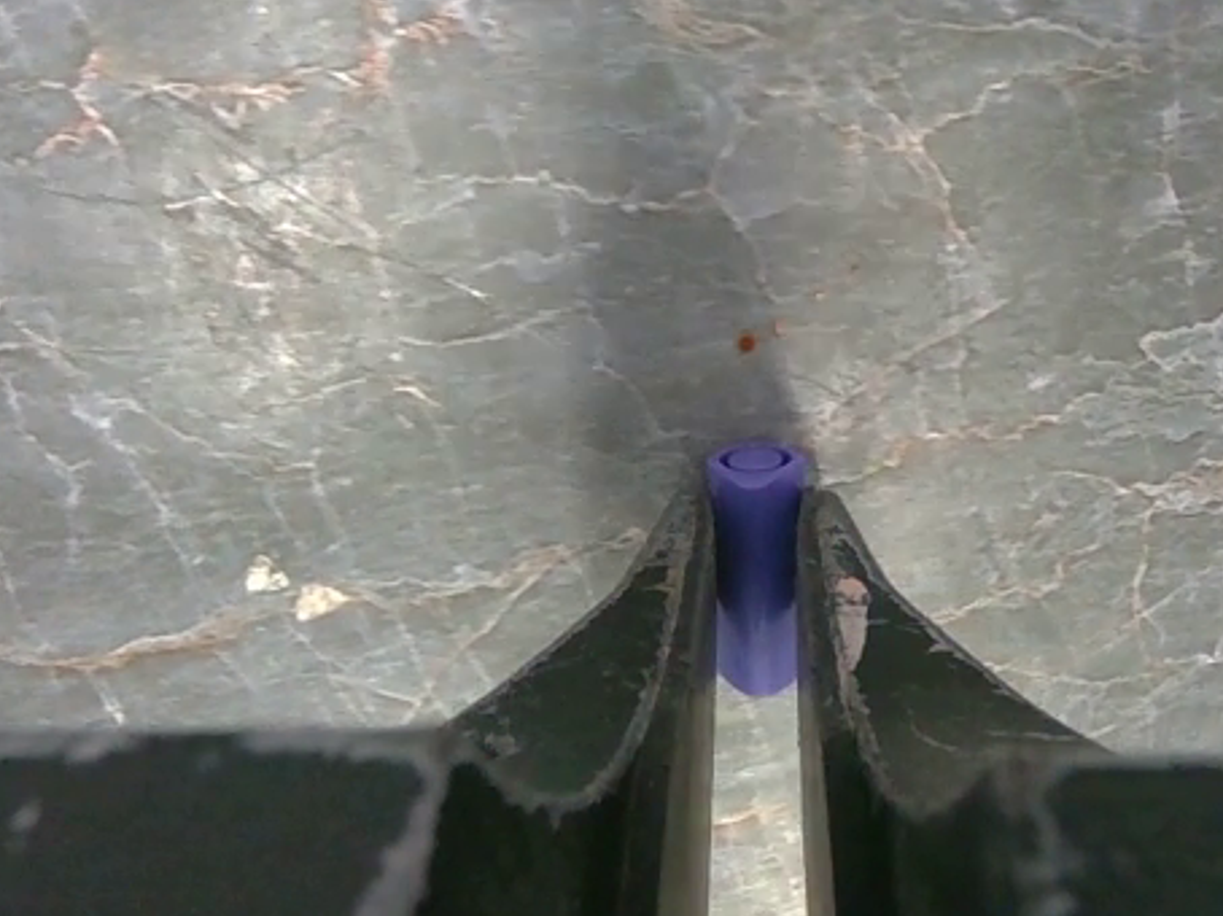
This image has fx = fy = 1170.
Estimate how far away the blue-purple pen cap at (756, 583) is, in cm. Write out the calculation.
True size ~ 3.3 cm
Edges: (756, 443), (756, 696)
Size in pixels = 696 - 443 = 253 px
Depth = focal length * true size / size in pixels = 1170 * 3.3 / 253 = 15.3 cm
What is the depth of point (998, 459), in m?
0.156
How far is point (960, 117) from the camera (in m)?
0.140
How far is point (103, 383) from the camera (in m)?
0.136
